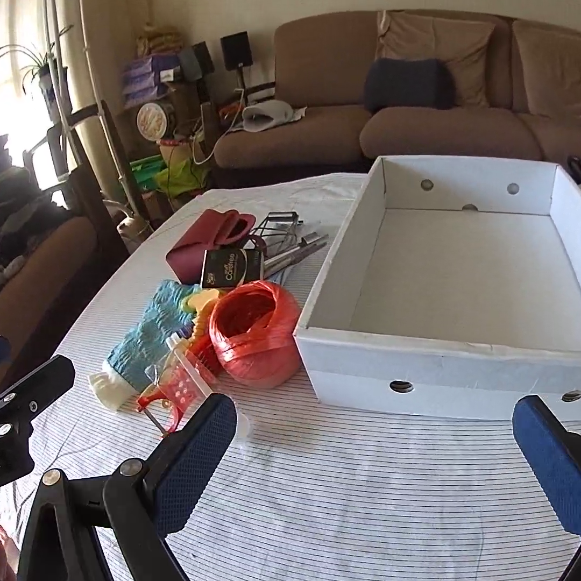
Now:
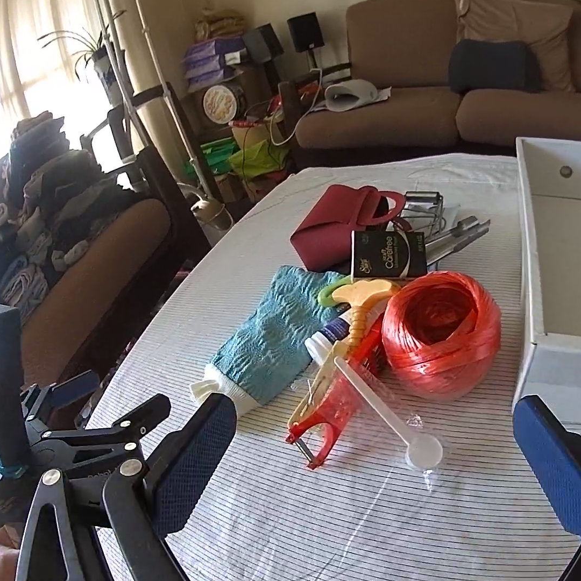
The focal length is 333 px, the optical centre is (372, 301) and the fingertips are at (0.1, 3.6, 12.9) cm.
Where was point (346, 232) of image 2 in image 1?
[203, 250]
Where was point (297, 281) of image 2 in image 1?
[171, 292]
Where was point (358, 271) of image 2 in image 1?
[206, 283]
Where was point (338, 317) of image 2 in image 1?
[191, 321]
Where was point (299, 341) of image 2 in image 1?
[165, 340]
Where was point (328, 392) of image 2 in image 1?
[172, 378]
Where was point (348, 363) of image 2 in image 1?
[185, 355]
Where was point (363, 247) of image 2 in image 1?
[211, 263]
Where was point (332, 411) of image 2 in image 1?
[172, 391]
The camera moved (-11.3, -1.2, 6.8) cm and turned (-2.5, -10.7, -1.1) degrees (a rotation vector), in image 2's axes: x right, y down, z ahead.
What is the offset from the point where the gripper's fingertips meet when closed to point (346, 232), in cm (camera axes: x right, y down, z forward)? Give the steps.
In image 1: (203, 250)
Lens distortion: too large to triangulate
Depth ≈ 35.9 cm
Right of the camera ≈ -2.9 cm
Down from the camera ≈ -7.6 cm
From the fingertips = (right, down, depth) - fingertips = (-2.9, -7.6, 35.9) - (0.1, 3.6, 12.9) = (-3.0, -11.2, 23.0) cm
Between the fingers? no
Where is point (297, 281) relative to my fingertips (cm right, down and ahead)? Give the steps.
In image 1: (171, 292)
Lens distortion: too large to triangulate
Depth ≈ 37.7 cm
Right of the camera ≈ -8.7 cm
Down from the camera ≈ -2.3 cm
From the fingertips = (right, down, depth) - fingertips = (-8.7, -2.3, 37.7) - (0.1, 3.6, 12.9) = (-8.8, -5.9, 24.8) cm
Between the fingers? no
